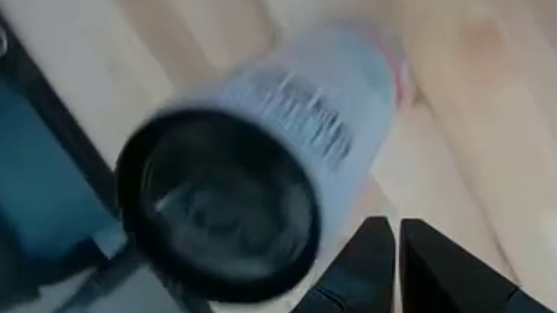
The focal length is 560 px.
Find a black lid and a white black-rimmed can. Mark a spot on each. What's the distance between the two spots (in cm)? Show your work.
Black lid: at (215, 190), depth ~ 13.9 cm
White black-rimmed can: at (243, 165), depth ~ 13.5 cm
Offset across the image ~ 1.0 cm
Depth offset = 13.9 - 13.5 = 0.4 cm
Straight-line distance = sqrt(offset across the image**2 + depth offset**2) = sqrt(1.0**2 + 0.4**2) = 1.1 cm
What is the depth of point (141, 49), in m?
0.30
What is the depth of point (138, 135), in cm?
13.7
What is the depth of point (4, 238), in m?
0.37
